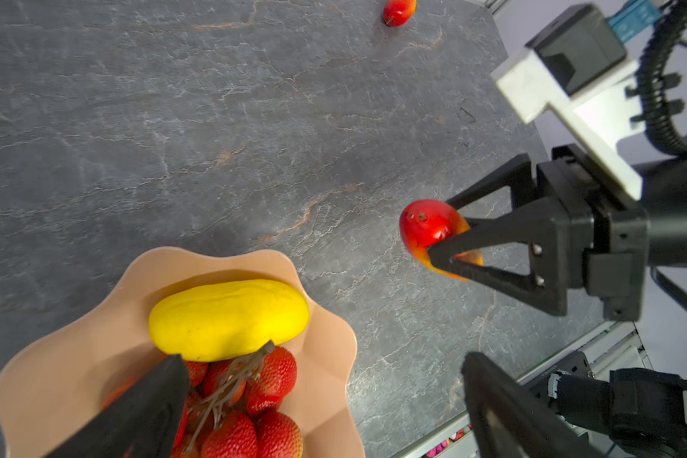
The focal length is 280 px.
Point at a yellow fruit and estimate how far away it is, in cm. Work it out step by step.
Pixel: (213, 323)
Endpoints: (150, 335), (306, 304)
Span in pixels = √((306 − 150)² + (335 − 304)²) = 159 px
Real span ≈ 11.9 cm
Distance from the camera = focal length × real span ÷ span in pixels = 280 × 11.9 ÷ 159 = 21.0 cm
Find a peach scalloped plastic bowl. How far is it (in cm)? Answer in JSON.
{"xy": [57, 381], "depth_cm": 18.7}
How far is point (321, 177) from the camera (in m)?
0.366
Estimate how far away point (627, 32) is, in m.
0.130
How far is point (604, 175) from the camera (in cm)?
15.7
